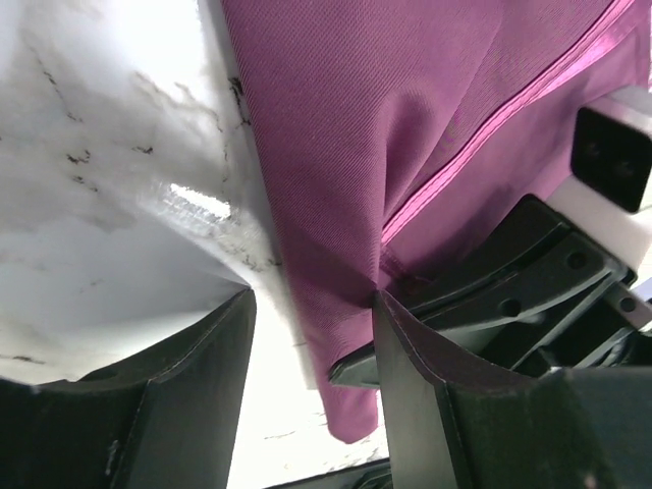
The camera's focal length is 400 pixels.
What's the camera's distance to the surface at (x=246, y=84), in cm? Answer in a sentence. The distance between the lens and the surface at (x=246, y=84) is 9 centimeters.
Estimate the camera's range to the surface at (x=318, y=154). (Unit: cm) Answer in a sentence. The camera is separated from the surface at (x=318, y=154) by 11 centimeters.
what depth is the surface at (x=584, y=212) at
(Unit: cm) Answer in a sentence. From where the picture was taken, the surface at (x=584, y=212) is about 19 centimeters away.
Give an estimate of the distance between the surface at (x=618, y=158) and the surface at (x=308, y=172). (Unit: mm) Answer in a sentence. The direct distance between the surface at (x=618, y=158) and the surface at (x=308, y=172) works out to 138 millimeters.
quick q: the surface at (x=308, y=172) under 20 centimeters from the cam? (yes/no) Yes.
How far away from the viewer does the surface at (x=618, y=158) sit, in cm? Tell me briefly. The surface at (x=618, y=158) is at a depth of 17 centimeters.
